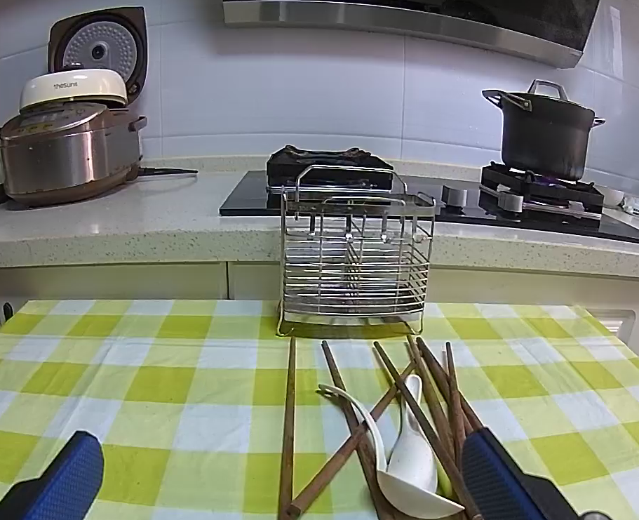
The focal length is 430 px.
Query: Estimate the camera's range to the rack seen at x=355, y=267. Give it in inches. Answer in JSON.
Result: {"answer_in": 17}
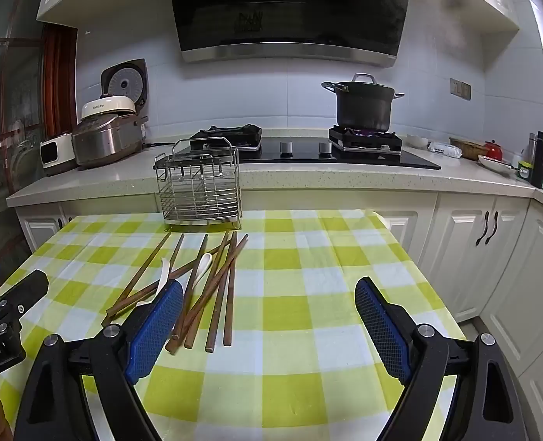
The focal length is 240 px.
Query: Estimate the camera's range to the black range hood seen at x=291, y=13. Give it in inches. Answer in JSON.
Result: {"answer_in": 25}
